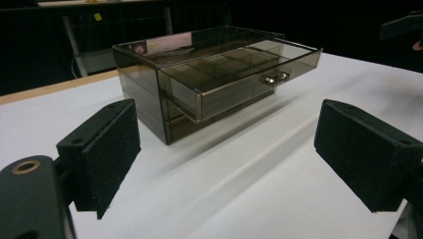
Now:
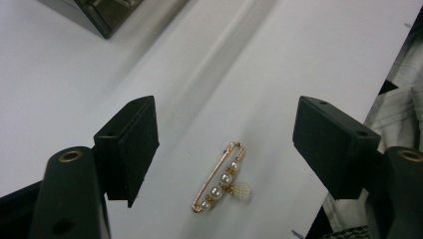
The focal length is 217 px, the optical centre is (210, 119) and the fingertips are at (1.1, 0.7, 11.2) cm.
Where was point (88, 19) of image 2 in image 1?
[163, 129]
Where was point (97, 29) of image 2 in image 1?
[165, 137]
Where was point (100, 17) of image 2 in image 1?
[170, 130]
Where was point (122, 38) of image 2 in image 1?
[177, 147]
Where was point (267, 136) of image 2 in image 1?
out of view
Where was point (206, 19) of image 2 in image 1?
[239, 150]
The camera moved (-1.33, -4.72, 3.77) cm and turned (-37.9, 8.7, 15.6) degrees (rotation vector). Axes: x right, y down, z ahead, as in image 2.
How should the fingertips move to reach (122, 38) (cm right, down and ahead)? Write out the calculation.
Same point in image 1: (177, 147)
Lens distortion: small
With the camera's turn undone = (177, 147) rotated by (37.9, -8.7, -15.6) degrees = (122, 7)
Shift in y = 7 - 38 = -31 px
Pixels from centre = 7 - 119 = -112 px
Depth = (focal length · move down - pixels from centre · move ahead) / shift = (217 · (-4.72) - (-112) · 3.77) / (-31) = (-1024.24 - (-422.24)) / (-31) = -602 / (-31) = 19.4 cm
Right of the camera = (x - centre x) · depth / focal length = (122 - 210) · 19.4 / 217 = -7.9 cm
Down from the camera = (y - centre y) · depth / focal length = (38 - 119) · 19.4 / 217 = -7.2 cm
Offset = (right, down, depth) - fingertips = (-7.9, -7.2, 19.4) - (1.1, 0.7, 11.2) = (-9.0, -7.9, 8.2) cm
If I closed now, would that point be between the fingertips? no
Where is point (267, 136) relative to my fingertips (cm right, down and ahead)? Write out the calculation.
Same point in image 1: out of view, so can't triangulate
Estimated depth ≈ 16.2 cm
Right of the camera = (x - centre x) · depth / focal length = (267 - 210) · 16.2 / 217 = 4.3 cm
Down from the camera = (y - centre y) · depth / focal length = (136 - 119) · 16.2 / 217 = 1.3 cm
Offset = (right, down, depth) - fingertips = (4.3, 1.3, 16.2) - (1.1, 0.7, 11.2) = (3.2, 0.6, 5.0) cm
If I closed now, would that point be between the fingertips? no
